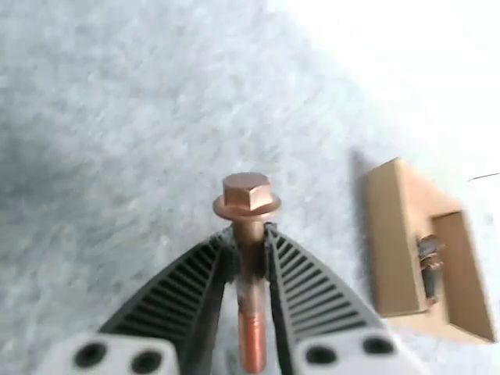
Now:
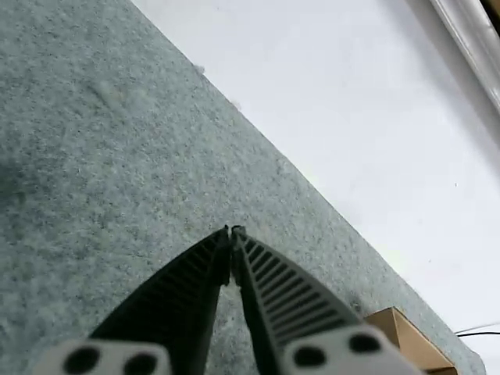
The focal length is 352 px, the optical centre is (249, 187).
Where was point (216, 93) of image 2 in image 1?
out of view
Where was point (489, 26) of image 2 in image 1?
out of view
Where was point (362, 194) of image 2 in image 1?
[365, 30]
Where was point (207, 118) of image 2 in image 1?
out of view
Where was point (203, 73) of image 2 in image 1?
out of view
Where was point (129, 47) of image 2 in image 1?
out of view
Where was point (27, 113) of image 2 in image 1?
out of view
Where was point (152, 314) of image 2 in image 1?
on the gripper
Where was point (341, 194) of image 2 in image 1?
[339, 32]
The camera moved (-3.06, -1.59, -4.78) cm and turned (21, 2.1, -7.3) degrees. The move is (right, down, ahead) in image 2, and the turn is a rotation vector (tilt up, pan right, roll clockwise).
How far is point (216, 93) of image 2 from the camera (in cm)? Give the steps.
In image 1: out of view, so can't triangulate
Depth ≈ 42.6 cm
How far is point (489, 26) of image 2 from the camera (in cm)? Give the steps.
In image 1: out of view, so can't triangulate
Depth ≈ 33.5 cm
